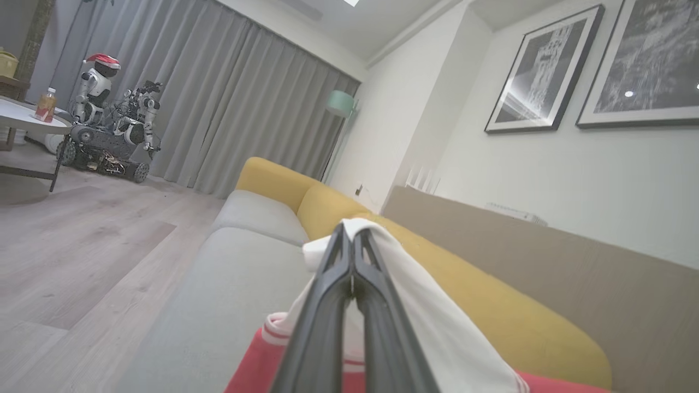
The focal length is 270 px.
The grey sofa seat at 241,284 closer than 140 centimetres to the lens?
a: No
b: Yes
b
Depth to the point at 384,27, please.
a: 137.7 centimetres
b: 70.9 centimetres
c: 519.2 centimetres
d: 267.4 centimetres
d
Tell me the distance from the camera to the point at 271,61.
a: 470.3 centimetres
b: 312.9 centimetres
b
